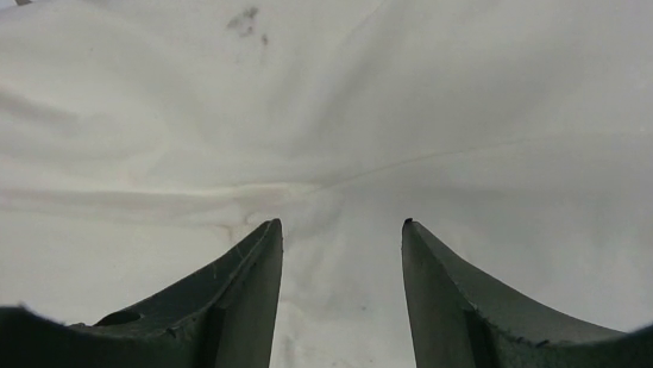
what sideways move puts the gripper in line with the cloth at (508, 91)? Answer in a sentence.
Relative to the jaws, the side-to-side position of the cloth at (508, 91) is 0.071 m to the right.
If I'm looking through this camera, how far away is the cloth at (508, 91)? Answer in a sentence.
The scene depth at the cloth at (508, 91) is 0.199 m.
